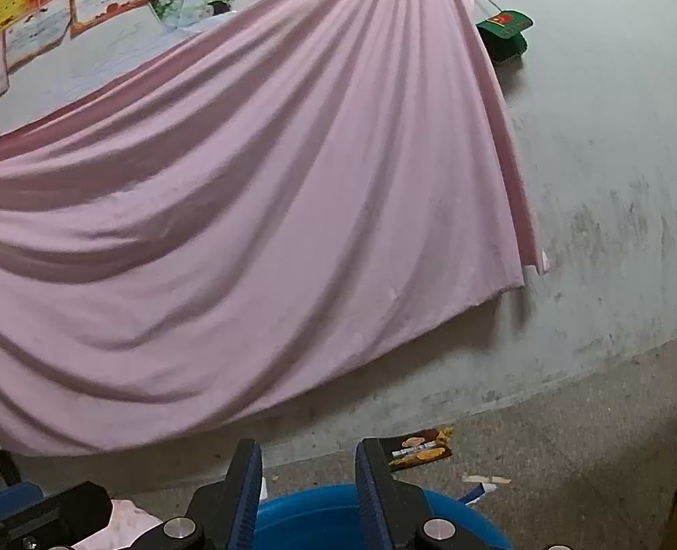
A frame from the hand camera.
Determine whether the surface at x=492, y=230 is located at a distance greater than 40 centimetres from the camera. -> Yes.
